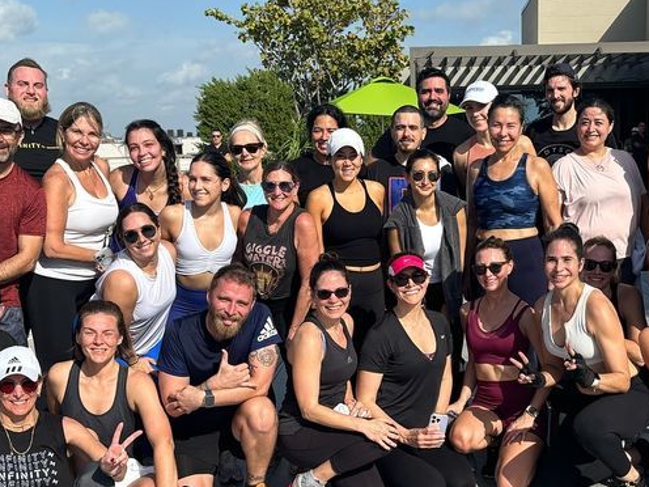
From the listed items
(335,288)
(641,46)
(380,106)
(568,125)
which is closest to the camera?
(335,288)

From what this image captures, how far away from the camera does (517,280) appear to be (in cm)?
515

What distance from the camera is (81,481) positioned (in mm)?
3835

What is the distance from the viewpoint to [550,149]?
5866 mm

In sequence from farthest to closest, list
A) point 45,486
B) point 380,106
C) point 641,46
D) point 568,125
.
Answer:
1. point 641,46
2. point 380,106
3. point 568,125
4. point 45,486

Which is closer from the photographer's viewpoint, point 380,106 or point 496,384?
point 496,384

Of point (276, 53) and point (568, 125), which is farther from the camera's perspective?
point (276, 53)

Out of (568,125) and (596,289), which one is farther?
(568,125)

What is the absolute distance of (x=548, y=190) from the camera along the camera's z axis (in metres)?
5.16

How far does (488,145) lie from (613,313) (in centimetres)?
150

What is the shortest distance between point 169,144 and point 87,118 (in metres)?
0.53

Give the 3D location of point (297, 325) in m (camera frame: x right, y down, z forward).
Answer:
(-0.14, 0.43, 5.18)

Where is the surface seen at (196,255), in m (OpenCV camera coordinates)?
(-0.64, 0.07, 5.05)

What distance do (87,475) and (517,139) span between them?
2786 millimetres

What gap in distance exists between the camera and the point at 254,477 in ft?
15.1

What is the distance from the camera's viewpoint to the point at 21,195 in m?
4.84

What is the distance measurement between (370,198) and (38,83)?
1.98 metres

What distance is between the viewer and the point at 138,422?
4.29 meters

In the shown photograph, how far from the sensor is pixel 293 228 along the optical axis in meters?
5.32

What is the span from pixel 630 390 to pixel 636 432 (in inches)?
9.0

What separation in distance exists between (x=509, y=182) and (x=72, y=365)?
239 centimetres

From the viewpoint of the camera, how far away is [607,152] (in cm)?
520

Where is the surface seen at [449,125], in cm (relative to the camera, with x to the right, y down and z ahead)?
(83, -78, 643)
